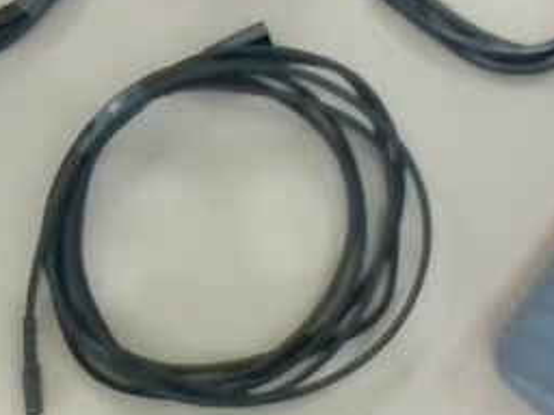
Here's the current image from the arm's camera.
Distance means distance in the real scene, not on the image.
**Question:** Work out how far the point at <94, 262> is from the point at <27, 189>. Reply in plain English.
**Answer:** Close to 4.7 cm.

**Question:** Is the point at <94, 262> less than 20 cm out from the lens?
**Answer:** no

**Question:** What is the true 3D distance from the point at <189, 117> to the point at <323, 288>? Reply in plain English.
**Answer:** approx 10.0 cm

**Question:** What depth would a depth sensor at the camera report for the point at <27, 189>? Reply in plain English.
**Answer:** The point at <27, 189> sits about 35.1 cm away.

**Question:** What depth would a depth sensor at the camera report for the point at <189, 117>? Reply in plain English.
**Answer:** Approximately 35.9 cm.

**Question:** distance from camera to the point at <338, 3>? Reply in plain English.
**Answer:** 36.7 cm.

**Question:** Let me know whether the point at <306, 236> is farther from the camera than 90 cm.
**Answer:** no

